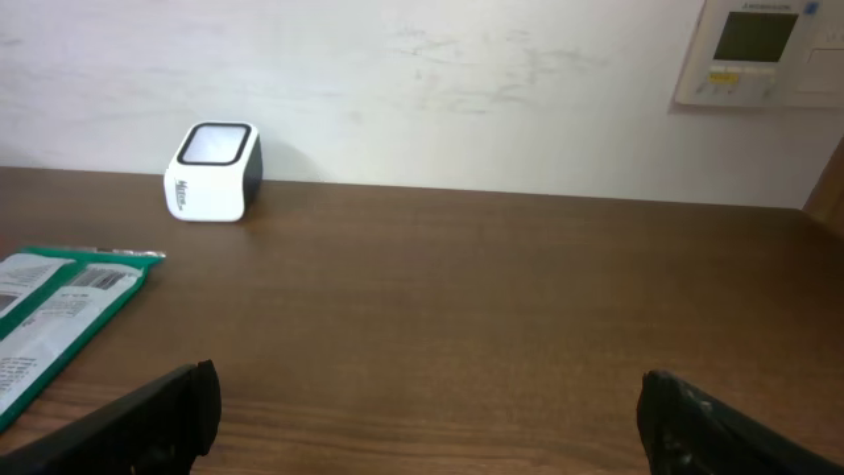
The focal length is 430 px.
(1) Give the lateral move that would center the gripper on the pale green packet.
(1) left by 31 cm
(2) right by 31 cm
Solution: 1
(2) Estimate how much forward motion is left before the fingertips draw even with the pale green packet.
(1) 39 cm
(2) 24 cm
Solution: 2
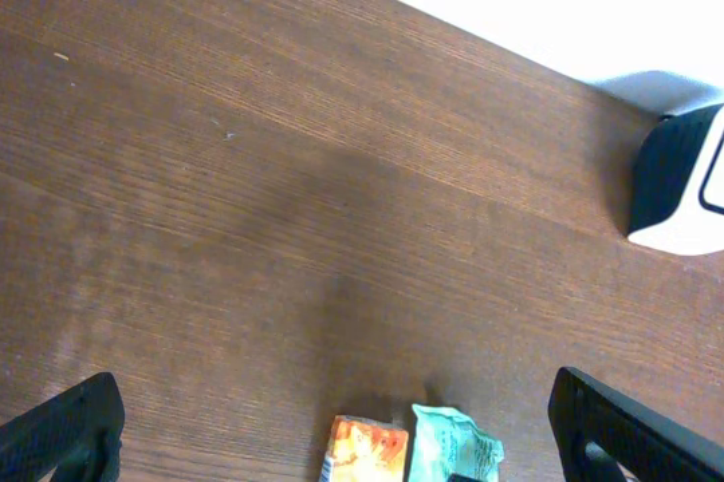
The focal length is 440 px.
(3) Give the lateral move that would center the gripper on the mint-green packet.
(1) right by 8 cm
(2) left by 8 cm
Solution: 1
(4) Estimate how much forward motion is left before the fingertips draw even with the mint-green packet.
(1) 6 cm
(2) 3 cm
(3) 1 cm
(4) 14 cm
Solution: 4
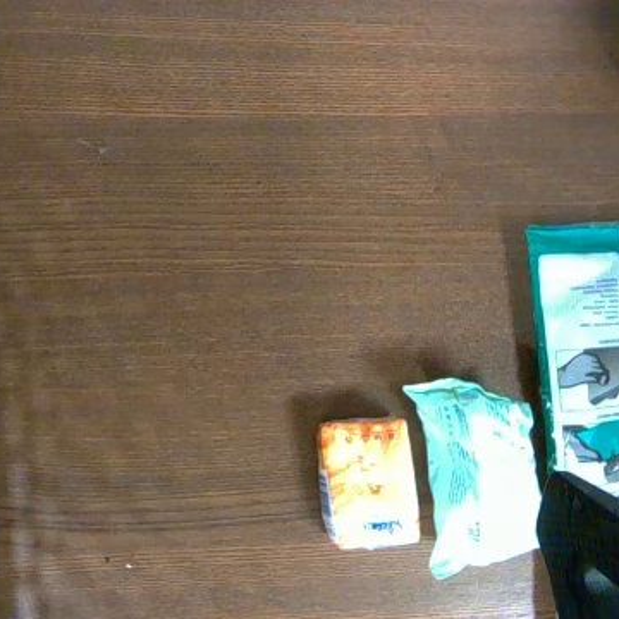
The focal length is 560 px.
(5) Give the lateral move that would center the gripper on the pale green packet at <478, 423>.
(1) right by 12 cm
(2) left by 12 cm
Solution: 1
(6) Estimate how much forward motion is left before the fingertips draw even with the orange box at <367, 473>.
(1) 103 cm
(2) 58 cm
(3) 33 cm
(4) 19 cm
Solution: 4
